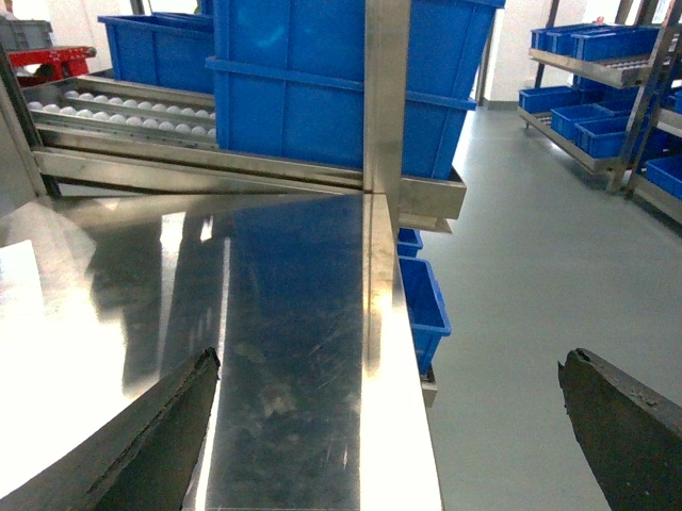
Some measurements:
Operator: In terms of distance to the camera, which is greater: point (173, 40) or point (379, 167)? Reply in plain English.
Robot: That's point (173, 40).
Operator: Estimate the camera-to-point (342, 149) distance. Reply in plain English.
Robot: Around 80.7 cm.
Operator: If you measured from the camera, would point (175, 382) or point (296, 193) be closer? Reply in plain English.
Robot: Point (175, 382) sits closer.
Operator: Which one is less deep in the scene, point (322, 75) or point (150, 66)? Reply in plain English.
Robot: Point (322, 75) is nearer.
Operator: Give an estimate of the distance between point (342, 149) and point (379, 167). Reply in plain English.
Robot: It's about 11.8 cm.
